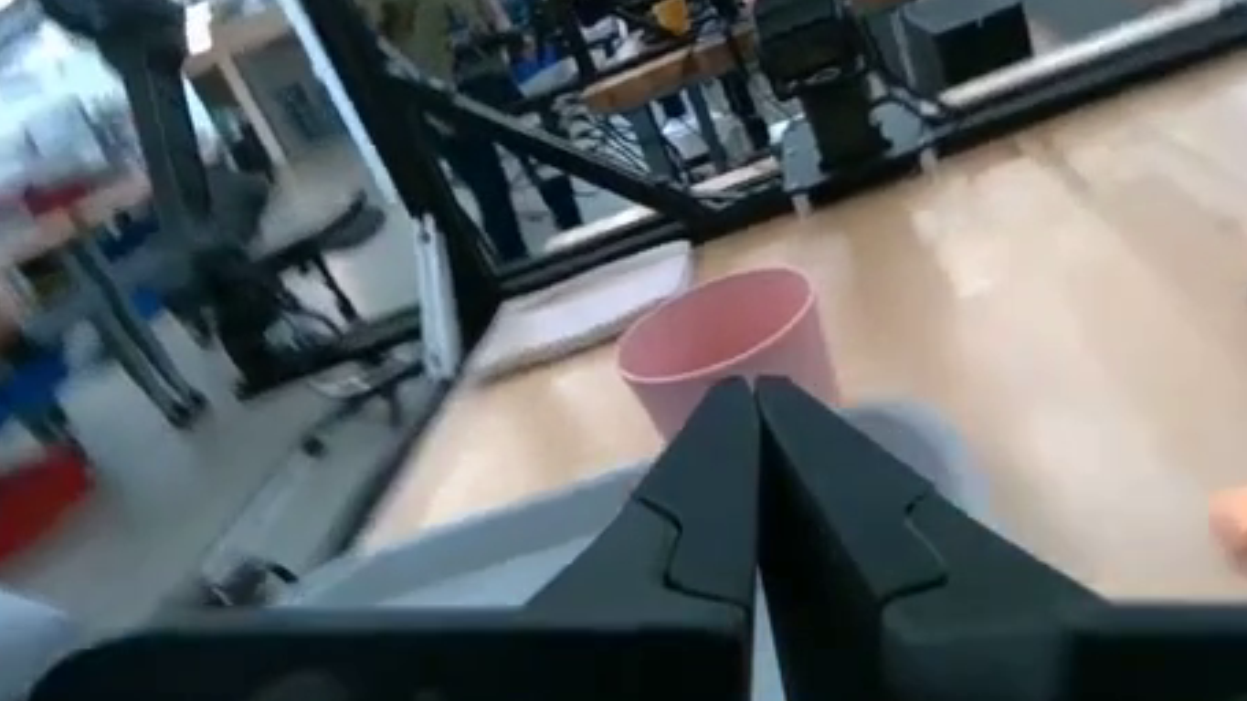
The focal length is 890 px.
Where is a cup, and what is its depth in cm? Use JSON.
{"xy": [711, 338], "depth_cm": 37.1}
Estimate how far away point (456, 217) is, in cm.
80.7
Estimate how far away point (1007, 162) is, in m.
0.666
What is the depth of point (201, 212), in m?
0.831
